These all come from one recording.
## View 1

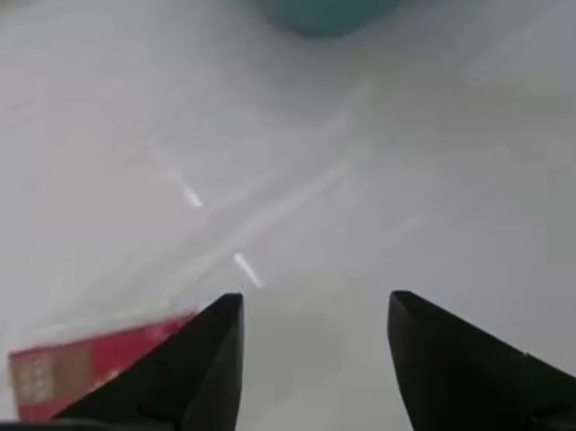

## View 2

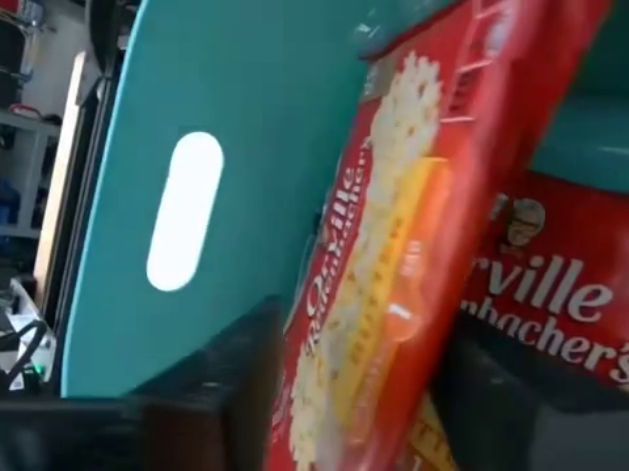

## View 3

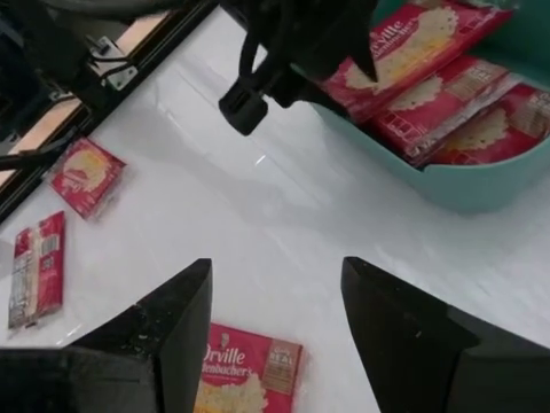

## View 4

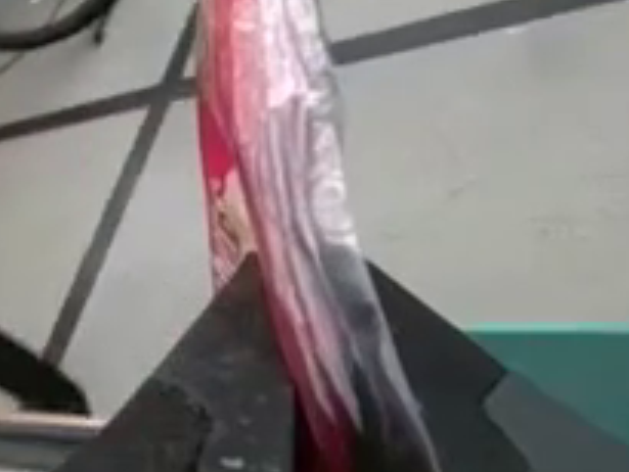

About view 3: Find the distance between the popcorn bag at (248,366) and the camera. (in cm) Maybe 35.1 cm.
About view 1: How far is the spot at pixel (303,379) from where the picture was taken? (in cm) Close to 27.8 cm.
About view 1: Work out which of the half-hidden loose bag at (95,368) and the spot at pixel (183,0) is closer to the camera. The half-hidden loose bag at (95,368) is nearer.
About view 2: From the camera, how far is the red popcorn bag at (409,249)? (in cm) Looks like 8.1 cm.
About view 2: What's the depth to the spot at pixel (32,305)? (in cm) Around 48.9 cm.
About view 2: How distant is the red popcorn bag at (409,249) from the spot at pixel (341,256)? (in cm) They're about 4.5 cm apart.
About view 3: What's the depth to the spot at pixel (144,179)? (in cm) Roughly 53.8 cm.
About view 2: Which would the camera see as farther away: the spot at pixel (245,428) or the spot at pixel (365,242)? The spot at pixel (365,242), I'd say.
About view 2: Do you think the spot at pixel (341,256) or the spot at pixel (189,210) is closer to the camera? The nearer one is the spot at pixel (341,256).
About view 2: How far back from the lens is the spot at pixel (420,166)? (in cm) Roughly 8.8 cm.
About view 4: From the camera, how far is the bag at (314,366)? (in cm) 8.1 cm or so.
